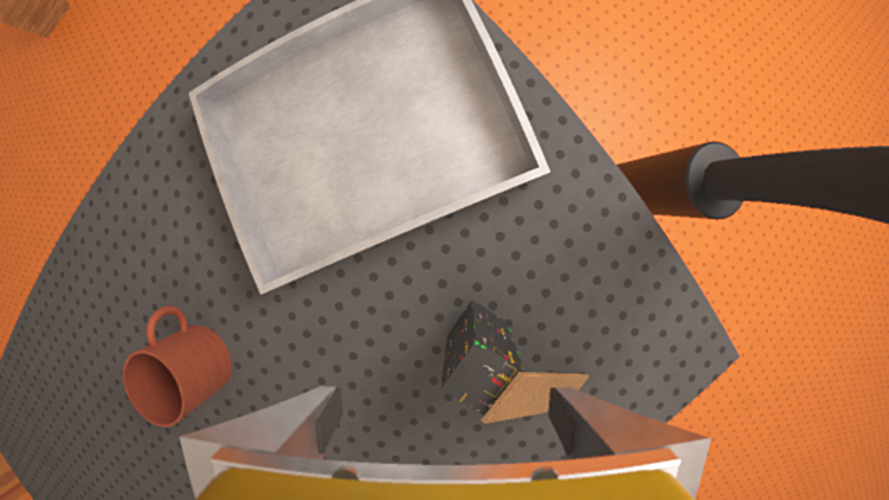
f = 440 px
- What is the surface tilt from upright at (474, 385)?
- Approximately 90 degrees.
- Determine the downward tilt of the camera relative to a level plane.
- Approximately 84 degrees.
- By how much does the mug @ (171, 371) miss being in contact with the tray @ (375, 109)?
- Approximately 4.4 inches.
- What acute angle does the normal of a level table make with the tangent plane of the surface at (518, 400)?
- Approximately 38 degrees.
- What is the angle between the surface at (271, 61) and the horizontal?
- Approximately 89 degrees.
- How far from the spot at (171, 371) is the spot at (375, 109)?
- Approximately 13.9 inches.
